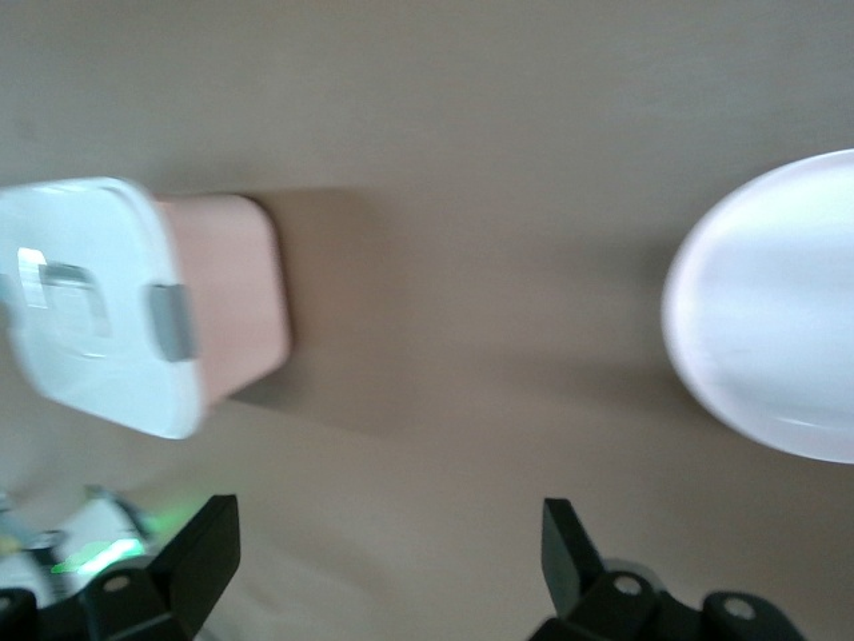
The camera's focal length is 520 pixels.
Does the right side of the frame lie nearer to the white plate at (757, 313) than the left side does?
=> Yes
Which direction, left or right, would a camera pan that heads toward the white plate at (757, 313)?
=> Right
